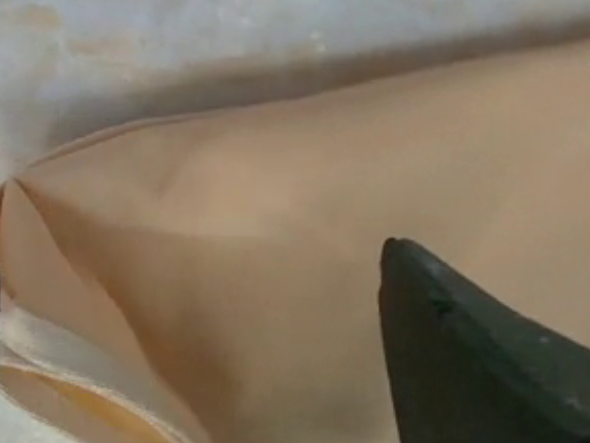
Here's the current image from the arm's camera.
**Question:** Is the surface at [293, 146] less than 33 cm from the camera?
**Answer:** Yes.

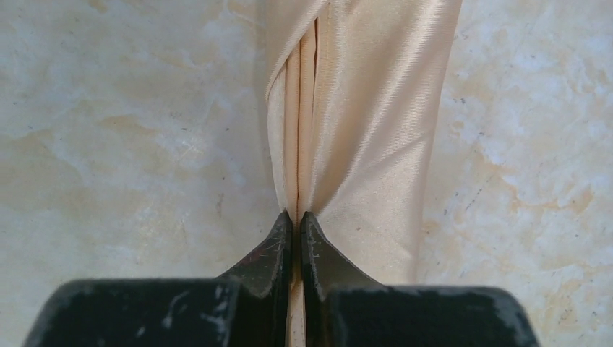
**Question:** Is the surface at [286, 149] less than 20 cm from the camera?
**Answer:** Yes.

